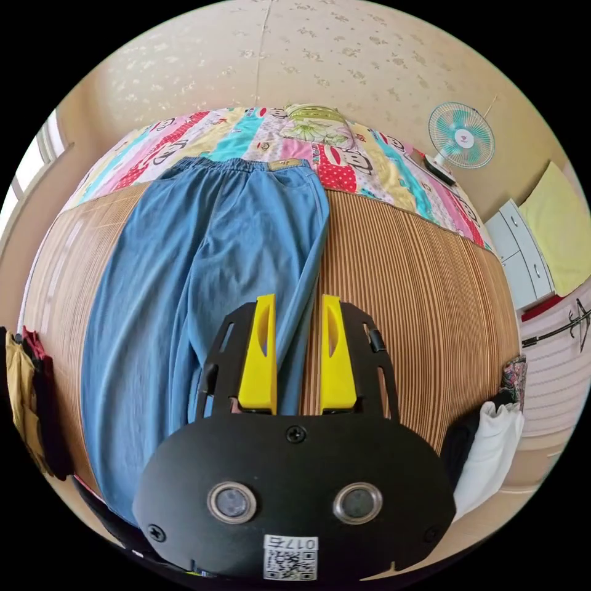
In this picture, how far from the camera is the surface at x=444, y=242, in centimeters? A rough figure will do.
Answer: ~36cm
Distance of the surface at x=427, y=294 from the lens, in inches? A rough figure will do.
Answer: ~12in
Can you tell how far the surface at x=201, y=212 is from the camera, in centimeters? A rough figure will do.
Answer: ~26cm
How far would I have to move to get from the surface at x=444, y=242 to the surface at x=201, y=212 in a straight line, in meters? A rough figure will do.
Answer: ~0.60m
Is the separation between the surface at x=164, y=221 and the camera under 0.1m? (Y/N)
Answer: N
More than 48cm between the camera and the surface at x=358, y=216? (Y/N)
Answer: N
